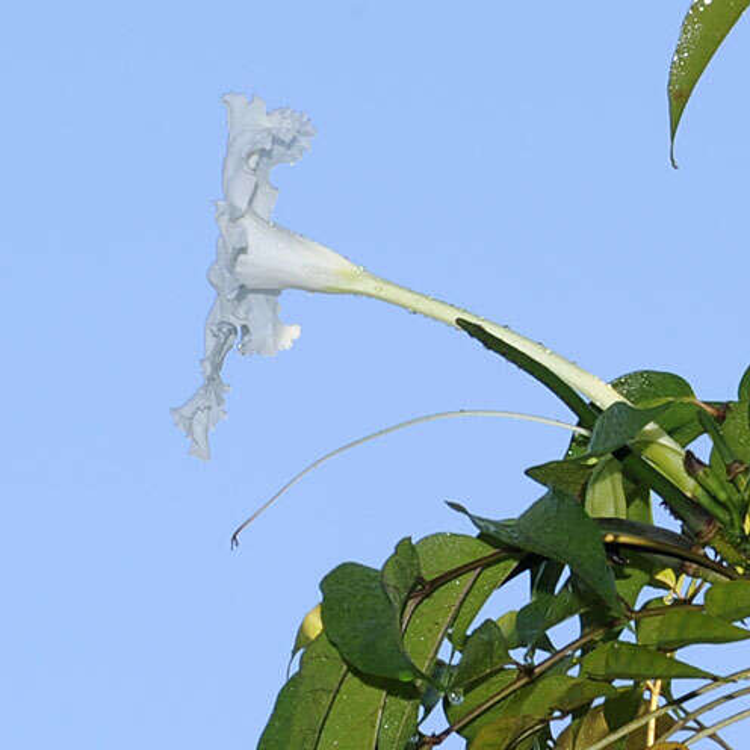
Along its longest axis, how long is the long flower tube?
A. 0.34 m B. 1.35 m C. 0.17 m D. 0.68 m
C.

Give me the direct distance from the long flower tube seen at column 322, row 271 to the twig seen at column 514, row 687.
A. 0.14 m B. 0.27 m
A.

